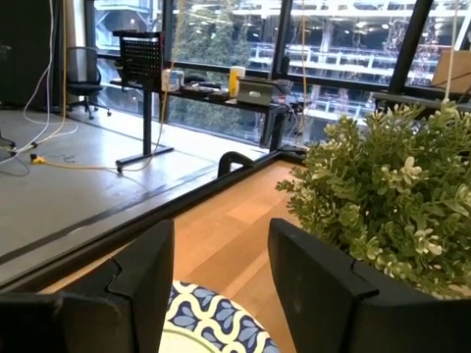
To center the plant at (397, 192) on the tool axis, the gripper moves 5.6 inches to the right and 1.4 inches down.
